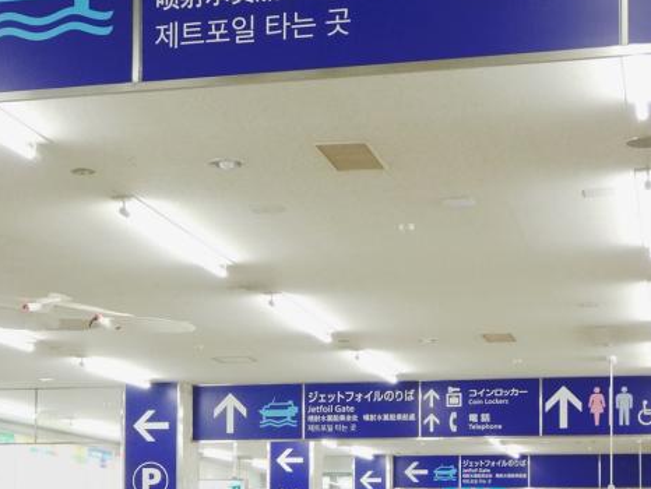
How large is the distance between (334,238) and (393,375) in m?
7.22

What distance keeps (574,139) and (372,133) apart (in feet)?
3.29

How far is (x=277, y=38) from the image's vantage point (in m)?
4.08

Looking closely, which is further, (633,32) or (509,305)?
(509,305)

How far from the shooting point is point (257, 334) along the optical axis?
14031 millimetres

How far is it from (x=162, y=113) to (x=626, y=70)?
6.84ft

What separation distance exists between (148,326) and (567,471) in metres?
17.9

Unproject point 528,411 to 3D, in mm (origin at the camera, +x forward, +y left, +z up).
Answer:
(16749, -2288, -1885)

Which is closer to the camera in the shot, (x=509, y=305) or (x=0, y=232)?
(x=0, y=232)

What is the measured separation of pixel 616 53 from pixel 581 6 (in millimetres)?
183

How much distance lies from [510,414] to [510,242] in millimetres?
7177

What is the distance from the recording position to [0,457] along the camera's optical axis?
21812 mm

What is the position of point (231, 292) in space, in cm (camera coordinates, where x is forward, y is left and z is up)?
(1184, 76, -39)

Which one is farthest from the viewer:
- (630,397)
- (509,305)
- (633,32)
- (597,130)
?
(630,397)

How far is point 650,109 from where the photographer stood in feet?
22.6

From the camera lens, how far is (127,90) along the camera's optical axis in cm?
416

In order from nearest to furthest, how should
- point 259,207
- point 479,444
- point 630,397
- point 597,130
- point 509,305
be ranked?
point 597,130 < point 259,207 < point 509,305 < point 630,397 < point 479,444

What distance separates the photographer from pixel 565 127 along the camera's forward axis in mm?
7188

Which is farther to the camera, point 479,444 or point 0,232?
point 479,444

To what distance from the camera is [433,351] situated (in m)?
15.3

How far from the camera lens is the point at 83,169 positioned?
25.9ft

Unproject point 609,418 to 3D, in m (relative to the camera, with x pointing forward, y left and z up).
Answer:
(16.69, -3.18, -1.95)

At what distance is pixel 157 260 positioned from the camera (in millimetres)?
10497
